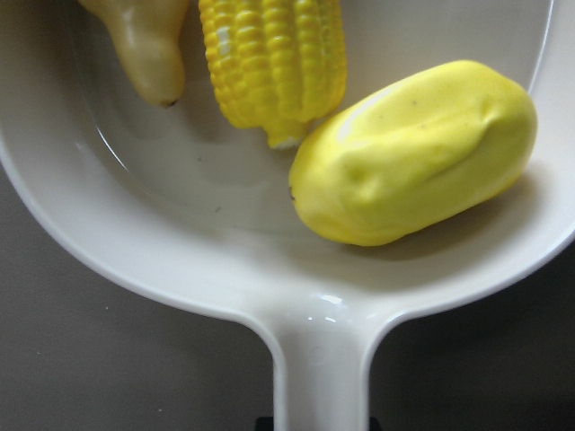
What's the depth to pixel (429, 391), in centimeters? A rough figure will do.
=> 19 cm.
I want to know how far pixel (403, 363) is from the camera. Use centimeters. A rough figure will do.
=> 19 cm.
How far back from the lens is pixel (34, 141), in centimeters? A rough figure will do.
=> 15 cm.
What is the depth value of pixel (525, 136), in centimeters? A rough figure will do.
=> 14 cm.
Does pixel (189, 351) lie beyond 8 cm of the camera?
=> Yes.
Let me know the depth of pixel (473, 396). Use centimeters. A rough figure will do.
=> 19 cm.
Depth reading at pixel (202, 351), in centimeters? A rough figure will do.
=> 19 cm.
